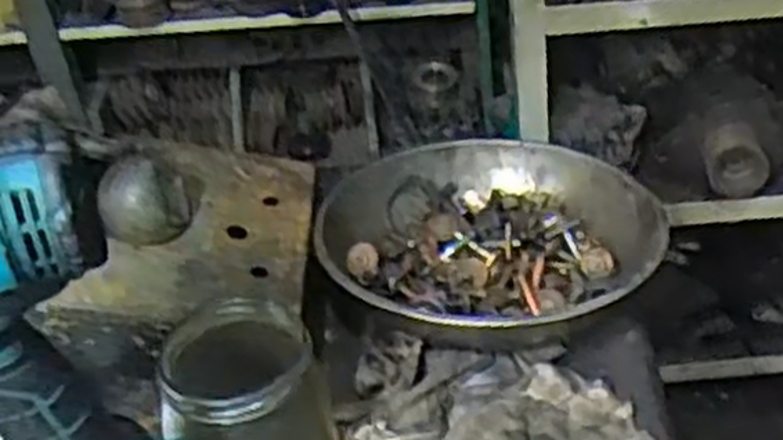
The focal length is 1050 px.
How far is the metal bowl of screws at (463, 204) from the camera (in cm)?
76.7
